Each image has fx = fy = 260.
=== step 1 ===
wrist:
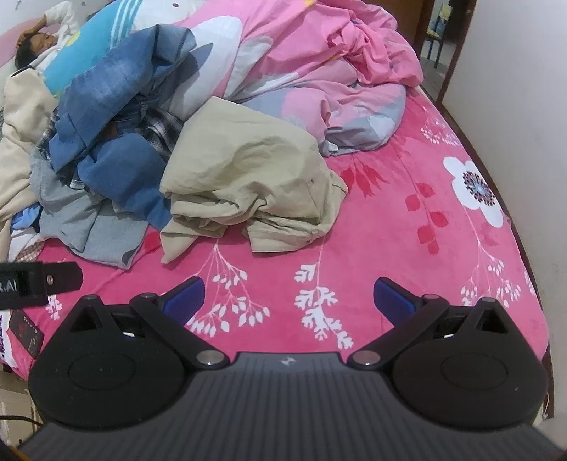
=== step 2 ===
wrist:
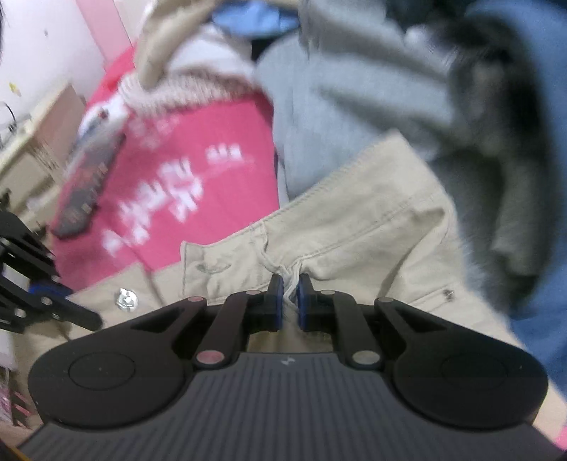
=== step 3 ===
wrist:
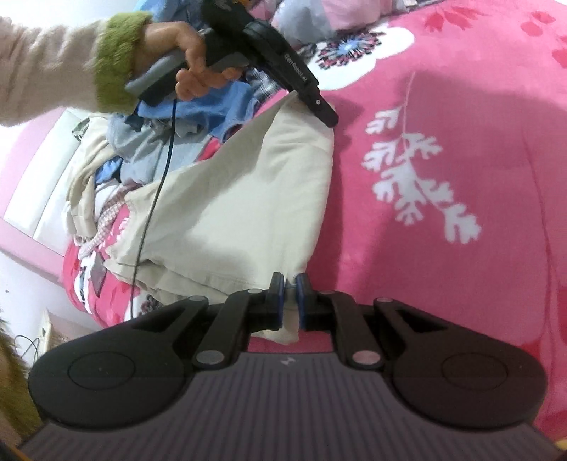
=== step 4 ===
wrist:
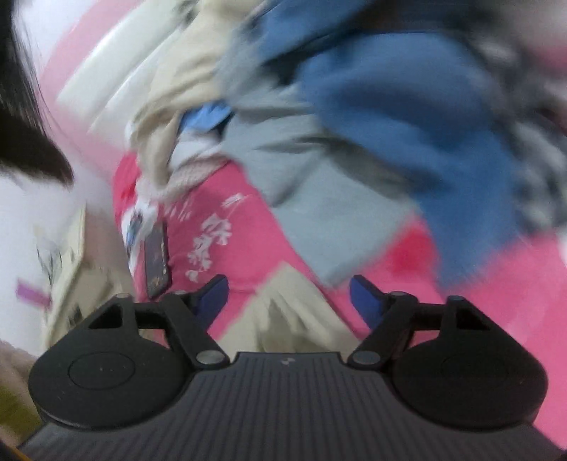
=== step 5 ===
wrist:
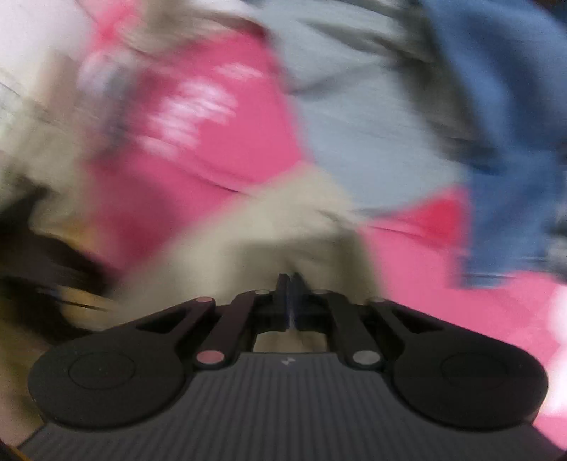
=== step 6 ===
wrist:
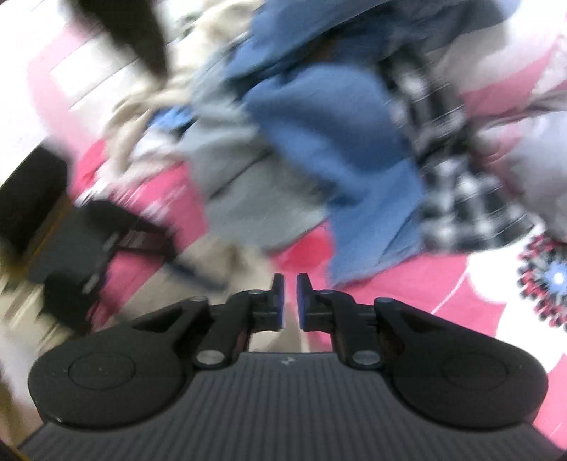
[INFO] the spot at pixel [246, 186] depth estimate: 35.3 centimeters.
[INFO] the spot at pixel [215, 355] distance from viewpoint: 6.0 centimeters.
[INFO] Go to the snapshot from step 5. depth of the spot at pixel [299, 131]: 24.1 centimeters.
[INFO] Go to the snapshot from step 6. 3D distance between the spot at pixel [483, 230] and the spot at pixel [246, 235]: 28.3 centimeters.
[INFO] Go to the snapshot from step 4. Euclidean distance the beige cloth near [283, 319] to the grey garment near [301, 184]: 15.2 centimeters.
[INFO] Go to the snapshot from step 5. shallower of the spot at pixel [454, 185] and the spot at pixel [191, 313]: The spot at pixel [191, 313].
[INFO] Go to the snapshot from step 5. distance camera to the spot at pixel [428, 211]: 21.0 centimeters.
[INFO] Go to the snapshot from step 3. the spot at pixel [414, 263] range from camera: 15.7 centimeters.
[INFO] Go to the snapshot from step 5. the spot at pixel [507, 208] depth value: 17.7 centimeters.
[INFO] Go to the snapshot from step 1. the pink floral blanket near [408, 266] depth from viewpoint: 48.9 centimeters.
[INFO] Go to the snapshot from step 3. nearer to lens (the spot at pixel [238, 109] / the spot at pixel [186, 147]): The spot at pixel [238, 109].
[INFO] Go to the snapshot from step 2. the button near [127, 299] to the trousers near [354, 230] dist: 14.8 centimeters.
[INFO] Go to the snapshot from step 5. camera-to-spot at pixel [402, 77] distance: 19.5 centimeters.
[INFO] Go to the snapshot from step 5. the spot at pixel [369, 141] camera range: 22.4 centimeters.
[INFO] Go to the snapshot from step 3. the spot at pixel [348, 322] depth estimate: 7.6 centimeters.
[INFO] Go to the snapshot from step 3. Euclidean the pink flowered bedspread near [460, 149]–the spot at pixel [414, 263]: 10.3 centimeters.
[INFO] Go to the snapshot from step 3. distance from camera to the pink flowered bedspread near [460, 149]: 17.1 centimeters.
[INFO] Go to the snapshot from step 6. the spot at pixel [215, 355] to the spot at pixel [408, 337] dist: 5.0 centimeters.
